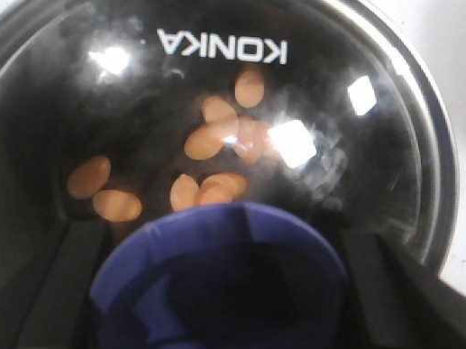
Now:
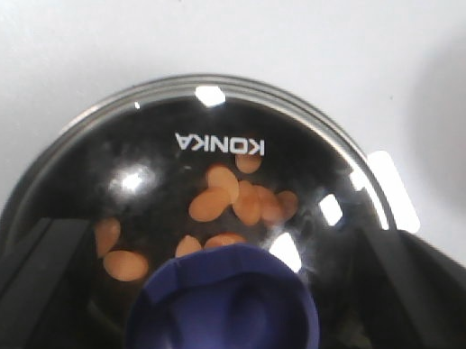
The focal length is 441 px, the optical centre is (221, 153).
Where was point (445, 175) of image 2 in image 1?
[460, 110]
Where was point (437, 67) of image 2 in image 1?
out of view
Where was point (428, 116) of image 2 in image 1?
[444, 45]
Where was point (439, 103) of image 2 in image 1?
[456, 30]
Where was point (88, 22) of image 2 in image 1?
out of view
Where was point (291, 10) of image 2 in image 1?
out of view
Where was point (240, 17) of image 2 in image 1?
out of view
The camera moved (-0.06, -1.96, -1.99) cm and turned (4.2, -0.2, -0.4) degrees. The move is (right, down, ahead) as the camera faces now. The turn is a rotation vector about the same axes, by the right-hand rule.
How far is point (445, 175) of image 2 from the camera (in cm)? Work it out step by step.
Same point in image 1: (460, 110)
Lens distortion: small
Without the rotation = (460, 110) rotated by (-4.2, 0.2, 0.4) degrees = (461, 144)
Parallax in y = 144 - 175 = -31 px
Pixels from centre = 144 - 153 = -9 px
Depth = (focal length * move down - pixels from centre * move ahead) / parallax = (441 * (-1.96) - (-9) * (-1.99)) / (-31) = (-864.36 - 17.91) / (-31) = -882.27 / (-31) = 28.5 cm
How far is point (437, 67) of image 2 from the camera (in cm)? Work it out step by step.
Same point in image 1: out of view, so can't triangulate
Estimated depth: about 28.5 cm
